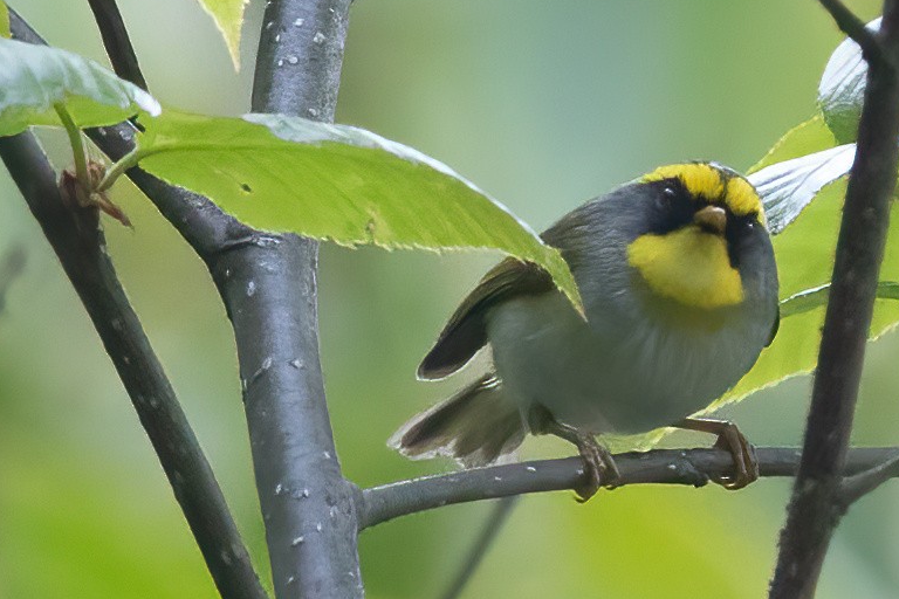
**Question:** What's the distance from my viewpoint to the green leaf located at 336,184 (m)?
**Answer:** 0.423 metres

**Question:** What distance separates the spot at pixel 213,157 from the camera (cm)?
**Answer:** 42.0 centimetres

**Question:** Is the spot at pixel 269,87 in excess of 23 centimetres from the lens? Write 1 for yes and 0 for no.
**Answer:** 1

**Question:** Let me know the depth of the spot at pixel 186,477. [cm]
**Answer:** 41.6 centimetres

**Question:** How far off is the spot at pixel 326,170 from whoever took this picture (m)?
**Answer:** 0.421 metres

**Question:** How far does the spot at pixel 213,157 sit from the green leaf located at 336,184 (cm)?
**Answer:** 2.4 centimetres

